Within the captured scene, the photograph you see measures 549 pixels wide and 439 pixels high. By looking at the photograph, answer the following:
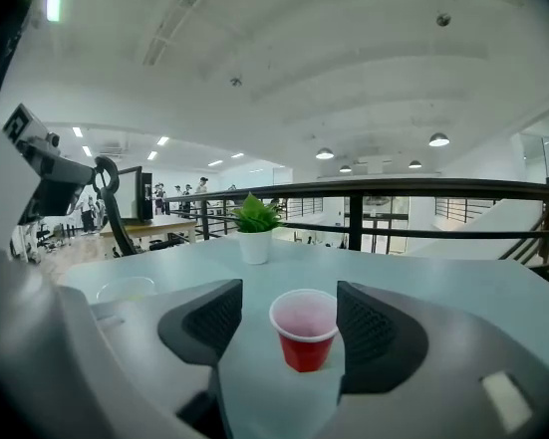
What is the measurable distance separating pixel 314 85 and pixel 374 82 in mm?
1441

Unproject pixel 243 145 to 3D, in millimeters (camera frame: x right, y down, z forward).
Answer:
(-875, -2005, 3834)

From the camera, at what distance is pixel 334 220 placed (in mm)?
7131

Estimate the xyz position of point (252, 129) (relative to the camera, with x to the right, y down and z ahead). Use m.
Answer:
(-0.653, -2.491, 3.797)

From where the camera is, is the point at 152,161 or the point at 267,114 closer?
the point at 267,114

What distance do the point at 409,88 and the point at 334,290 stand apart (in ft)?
15.577

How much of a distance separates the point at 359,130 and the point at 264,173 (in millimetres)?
3941

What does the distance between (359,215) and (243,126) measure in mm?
3987

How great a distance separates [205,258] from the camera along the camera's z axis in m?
0.489

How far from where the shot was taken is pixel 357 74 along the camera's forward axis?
6.946ft

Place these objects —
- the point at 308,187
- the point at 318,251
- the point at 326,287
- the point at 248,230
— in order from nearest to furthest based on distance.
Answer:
the point at 326,287 < the point at 248,230 < the point at 318,251 < the point at 308,187

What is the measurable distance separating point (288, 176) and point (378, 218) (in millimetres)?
4646

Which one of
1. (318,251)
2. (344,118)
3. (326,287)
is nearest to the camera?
(326,287)

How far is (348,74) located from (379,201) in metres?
5.433

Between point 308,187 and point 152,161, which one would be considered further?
point 152,161

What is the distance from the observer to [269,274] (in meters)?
0.381

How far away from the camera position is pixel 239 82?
190.5 cm

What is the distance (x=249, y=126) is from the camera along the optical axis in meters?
3.680

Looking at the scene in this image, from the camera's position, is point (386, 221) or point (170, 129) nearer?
point (170, 129)

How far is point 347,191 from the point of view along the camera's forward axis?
64.5cm

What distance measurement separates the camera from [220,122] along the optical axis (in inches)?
121.07

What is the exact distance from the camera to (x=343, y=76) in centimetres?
227.4

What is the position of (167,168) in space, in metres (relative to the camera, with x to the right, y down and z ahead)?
(-4.533, -2.050, 5.507)
